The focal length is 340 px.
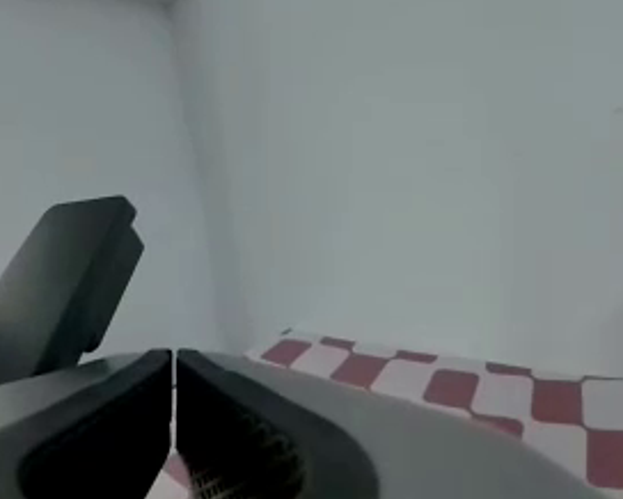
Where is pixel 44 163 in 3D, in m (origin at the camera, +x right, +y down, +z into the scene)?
(-0.996, -0.302, 1.019)

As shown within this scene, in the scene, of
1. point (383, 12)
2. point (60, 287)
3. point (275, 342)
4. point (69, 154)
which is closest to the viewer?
point (60, 287)

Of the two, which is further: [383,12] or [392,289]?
[392,289]

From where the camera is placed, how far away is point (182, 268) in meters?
1.614

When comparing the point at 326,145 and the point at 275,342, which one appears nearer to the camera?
the point at 275,342

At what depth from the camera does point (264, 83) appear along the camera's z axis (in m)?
1.270

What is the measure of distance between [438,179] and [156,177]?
115.8cm

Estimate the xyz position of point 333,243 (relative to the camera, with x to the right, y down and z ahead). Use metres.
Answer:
(0.079, -0.020, 1.316)

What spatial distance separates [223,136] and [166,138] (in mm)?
293

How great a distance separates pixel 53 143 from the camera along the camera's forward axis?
1.040 metres

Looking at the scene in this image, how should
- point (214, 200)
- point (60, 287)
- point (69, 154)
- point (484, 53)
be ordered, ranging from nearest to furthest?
point (60, 287)
point (484, 53)
point (69, 154)
point (214, 200)

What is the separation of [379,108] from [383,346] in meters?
0.740

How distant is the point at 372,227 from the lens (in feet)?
3.980

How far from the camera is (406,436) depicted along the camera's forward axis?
0.231 ft

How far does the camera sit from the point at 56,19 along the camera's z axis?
0.962 meters

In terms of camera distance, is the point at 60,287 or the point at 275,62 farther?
the point at 275,62

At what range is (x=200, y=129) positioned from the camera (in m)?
1.557

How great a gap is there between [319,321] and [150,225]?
84.1cm

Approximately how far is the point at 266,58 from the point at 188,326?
4.260 feet

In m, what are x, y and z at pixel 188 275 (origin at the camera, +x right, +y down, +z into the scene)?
(-0.586, 0.144, 1.652)

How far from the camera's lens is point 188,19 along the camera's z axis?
137.8cm

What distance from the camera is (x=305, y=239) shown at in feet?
4.540

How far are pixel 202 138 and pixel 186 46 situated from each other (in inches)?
19.11
